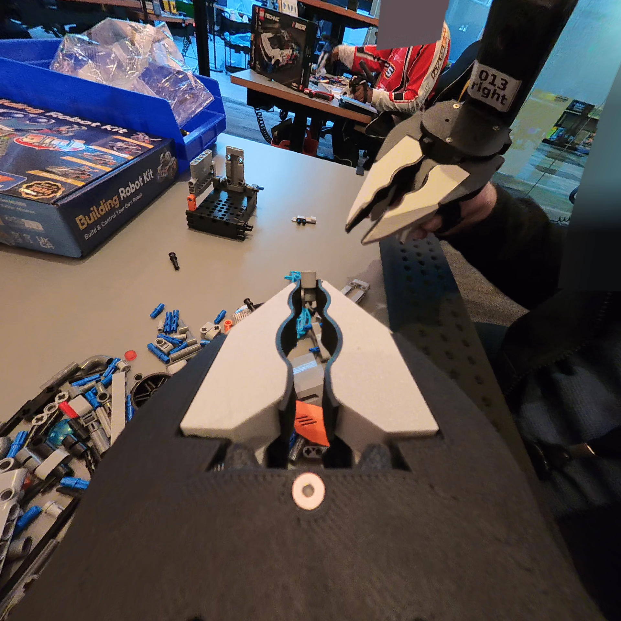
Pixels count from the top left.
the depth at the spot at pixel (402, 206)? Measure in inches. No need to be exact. Approx. 8 inches.
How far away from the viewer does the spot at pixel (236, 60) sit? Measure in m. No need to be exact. Approx. 4.45 metres.
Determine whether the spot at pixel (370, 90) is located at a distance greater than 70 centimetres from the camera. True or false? True.
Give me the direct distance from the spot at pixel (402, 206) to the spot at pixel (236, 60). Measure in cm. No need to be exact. Approx. 611 centimetres.
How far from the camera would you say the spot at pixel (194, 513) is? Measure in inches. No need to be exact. Approx. 2 inches.
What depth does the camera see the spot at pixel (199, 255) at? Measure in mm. Approx. 312 millimetres.
